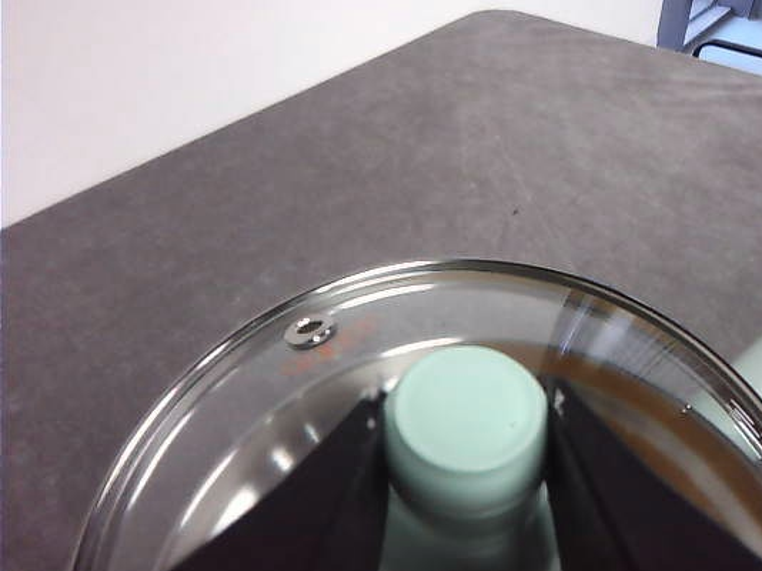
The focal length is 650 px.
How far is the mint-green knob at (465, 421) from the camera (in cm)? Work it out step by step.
True size ≈ 3.0 cm
Opposite edges: (465, 346), (465, 520)
Apparent size = 520 - 346 = 174 px
Depth = focal length × true size / apparent size = 650 × 3.0 / 174 = 11.2 cm
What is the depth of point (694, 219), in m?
0.508
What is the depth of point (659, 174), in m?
0.558
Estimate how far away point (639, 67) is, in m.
0.726
